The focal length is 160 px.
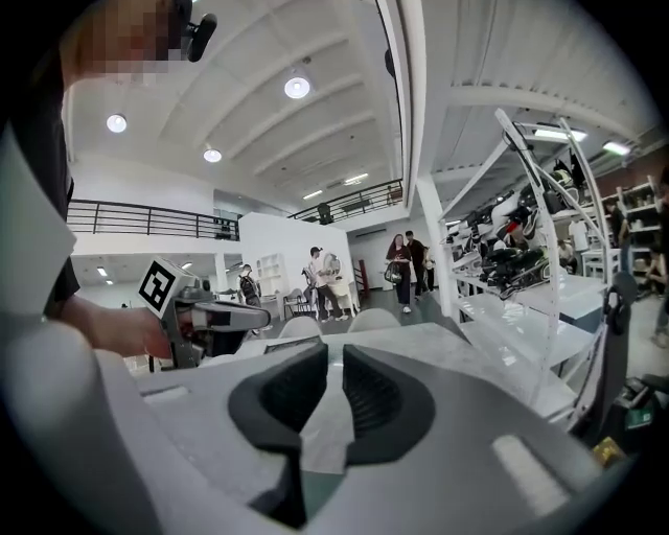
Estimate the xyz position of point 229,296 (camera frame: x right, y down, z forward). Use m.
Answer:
(-3.190, 0.902, 4.218)

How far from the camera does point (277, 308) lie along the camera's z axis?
14.501 feet

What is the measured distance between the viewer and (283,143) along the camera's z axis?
203.60 inches

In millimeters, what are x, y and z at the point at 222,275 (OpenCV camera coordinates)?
(-3916, 307, 4799)

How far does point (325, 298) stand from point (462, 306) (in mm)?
2872

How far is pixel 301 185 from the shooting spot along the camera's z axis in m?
8.084

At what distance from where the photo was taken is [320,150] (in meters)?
5.897

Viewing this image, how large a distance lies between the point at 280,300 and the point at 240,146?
605.9cm

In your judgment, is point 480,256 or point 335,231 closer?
point 480,256

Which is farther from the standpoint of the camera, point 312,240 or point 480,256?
point 312,240

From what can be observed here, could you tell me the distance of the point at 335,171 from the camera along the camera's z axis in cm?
746.0

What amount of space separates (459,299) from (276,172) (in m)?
8.418

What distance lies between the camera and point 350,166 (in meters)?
7.200

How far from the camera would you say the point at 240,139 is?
439.6cm

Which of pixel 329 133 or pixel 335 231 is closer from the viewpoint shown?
pixel 335 231

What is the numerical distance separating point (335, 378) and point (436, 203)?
2908 mm

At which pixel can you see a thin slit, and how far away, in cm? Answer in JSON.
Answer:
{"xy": [337, 352], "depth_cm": 65.6}

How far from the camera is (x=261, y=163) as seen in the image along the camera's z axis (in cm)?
595.7
